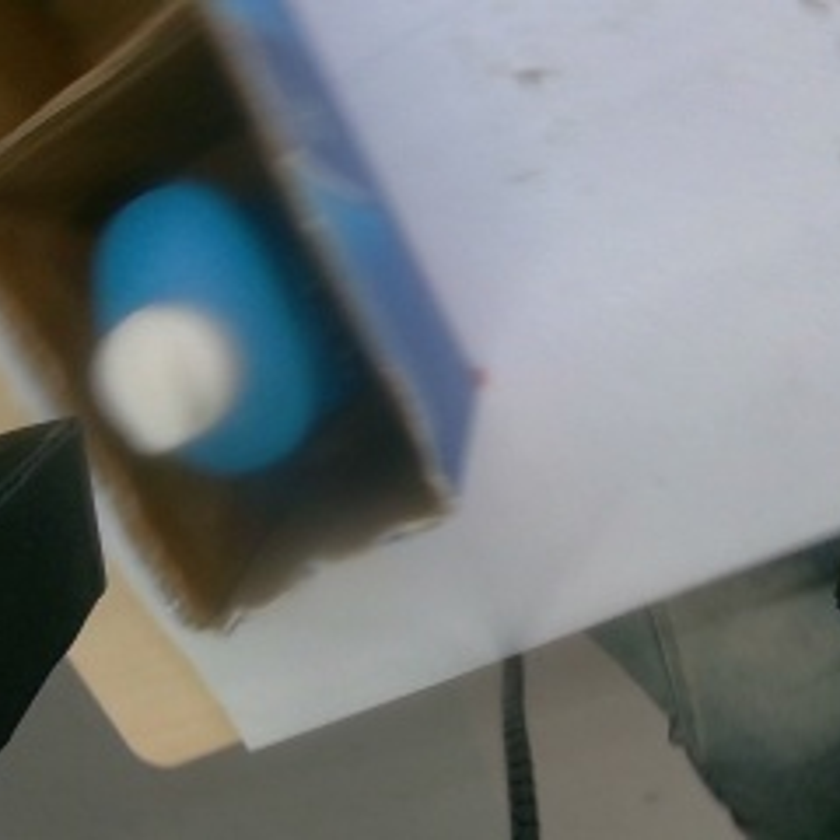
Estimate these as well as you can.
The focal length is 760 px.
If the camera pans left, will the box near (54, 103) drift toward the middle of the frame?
Yes

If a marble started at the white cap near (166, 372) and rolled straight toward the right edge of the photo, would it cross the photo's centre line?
Yes

